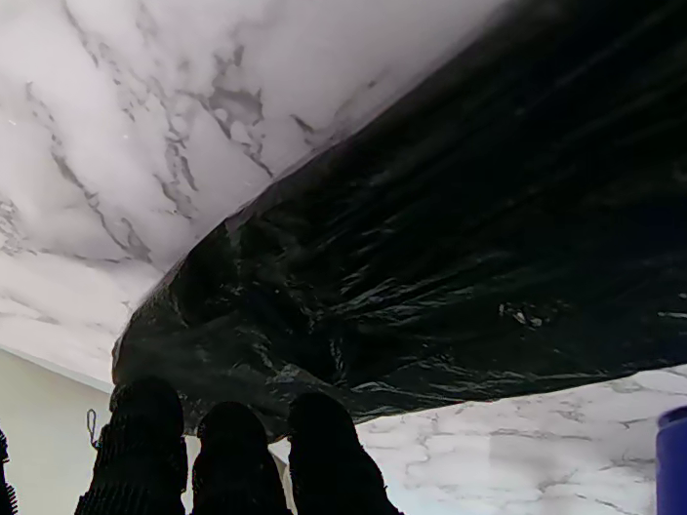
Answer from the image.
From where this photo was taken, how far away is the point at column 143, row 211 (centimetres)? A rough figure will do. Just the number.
14
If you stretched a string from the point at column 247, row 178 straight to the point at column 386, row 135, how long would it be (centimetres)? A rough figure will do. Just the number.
4
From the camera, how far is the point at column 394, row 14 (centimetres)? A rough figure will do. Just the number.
8
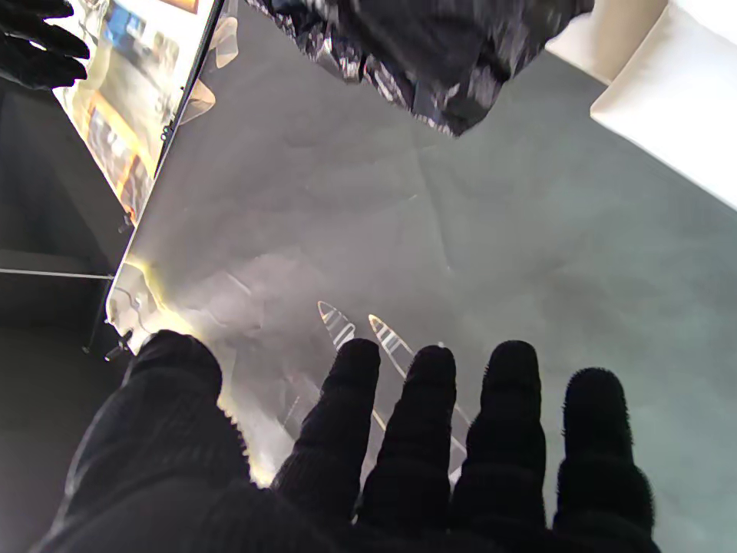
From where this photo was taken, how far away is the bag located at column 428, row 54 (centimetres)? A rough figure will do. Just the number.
18
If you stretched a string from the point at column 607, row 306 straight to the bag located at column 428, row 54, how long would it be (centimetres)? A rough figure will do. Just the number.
49
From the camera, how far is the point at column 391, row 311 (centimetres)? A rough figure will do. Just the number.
73
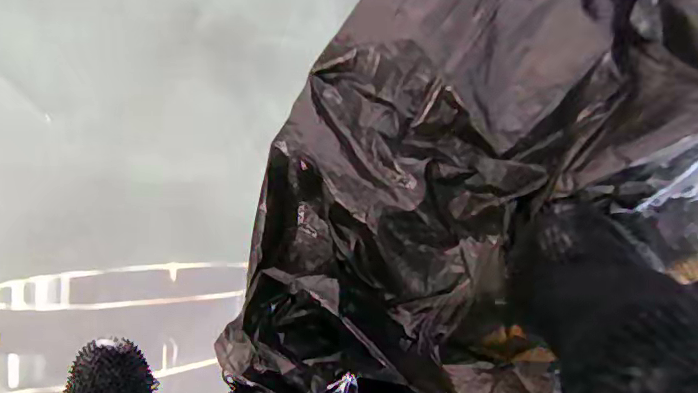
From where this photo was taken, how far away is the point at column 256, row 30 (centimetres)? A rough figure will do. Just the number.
62
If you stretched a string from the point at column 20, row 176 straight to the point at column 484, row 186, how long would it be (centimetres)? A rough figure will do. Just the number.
50
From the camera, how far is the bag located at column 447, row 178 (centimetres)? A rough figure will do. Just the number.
9
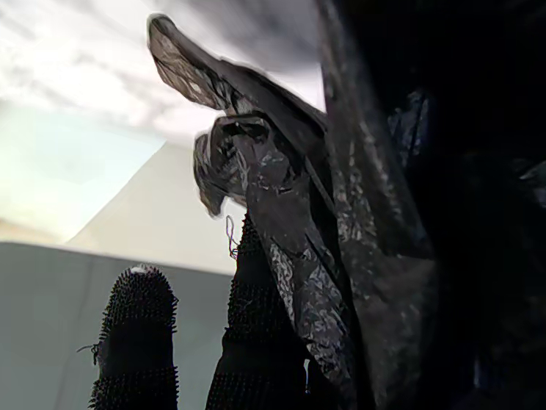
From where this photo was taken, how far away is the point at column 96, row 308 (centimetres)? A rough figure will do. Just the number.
46
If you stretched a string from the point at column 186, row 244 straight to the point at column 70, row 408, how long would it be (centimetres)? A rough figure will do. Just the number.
20
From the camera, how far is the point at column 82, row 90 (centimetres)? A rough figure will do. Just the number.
30
